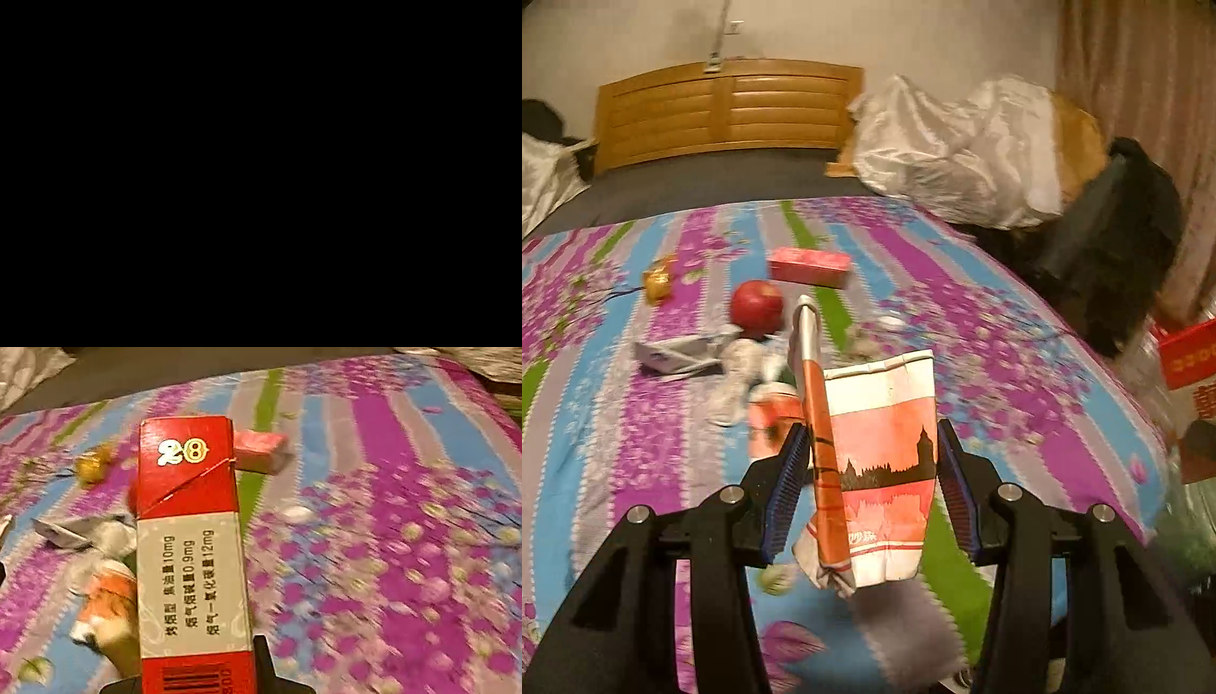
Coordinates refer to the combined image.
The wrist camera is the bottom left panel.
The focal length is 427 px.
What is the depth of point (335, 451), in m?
0.592
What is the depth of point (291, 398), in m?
0.809
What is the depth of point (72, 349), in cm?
182.7
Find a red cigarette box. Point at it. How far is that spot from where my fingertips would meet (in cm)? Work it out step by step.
Where the fingertips would meet: pixel (211, 658), depth ≈ 12.9 cm
Red cigarette box: pixel (195, 609), depth ≈ 8.3 cm
Forward = object depth - fingertip depth = 8.3 - 12.9 = -4.6 cm
Right of the fingertips ≈ -0.3 cm
Down from the fingertips ≈ -2.3 cm
Distance = √(forward² + right² + down²) = √((-4.6)² + (-0.3)² + (-2.3)²) = 5.2 cm
